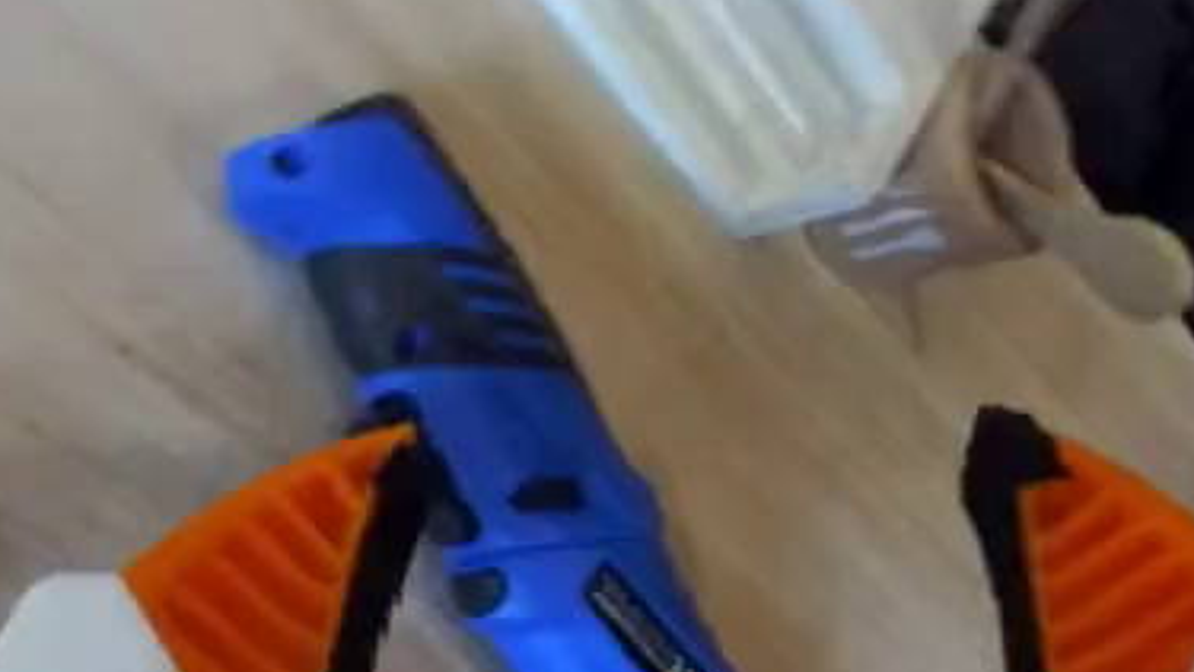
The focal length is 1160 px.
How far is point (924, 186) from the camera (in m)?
0.333
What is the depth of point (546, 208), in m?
0.307
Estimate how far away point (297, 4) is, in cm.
26.6
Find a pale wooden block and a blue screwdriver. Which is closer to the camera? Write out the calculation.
Pale wooden block: pixel (724, 7), depth: about 30.8 cm
Blue screwdriver: pixel (504, 546), depth: about 24.7 cm
Comparison: 24.7 < 30.8
Answer: blue screwdriver
